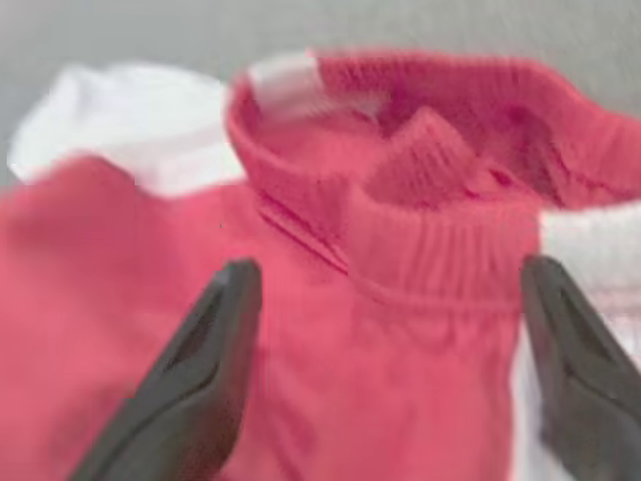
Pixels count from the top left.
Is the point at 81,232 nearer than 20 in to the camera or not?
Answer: yes
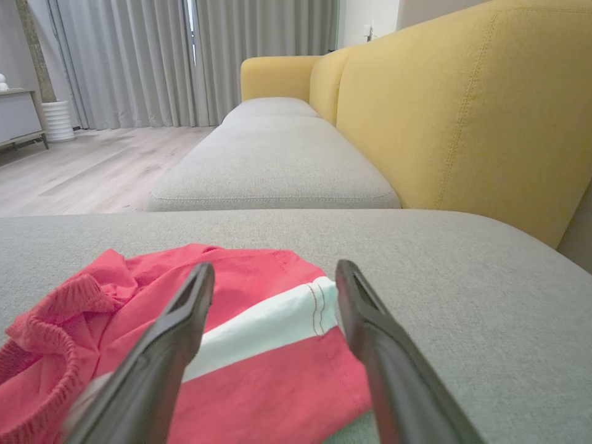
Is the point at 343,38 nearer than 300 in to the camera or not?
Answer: yes
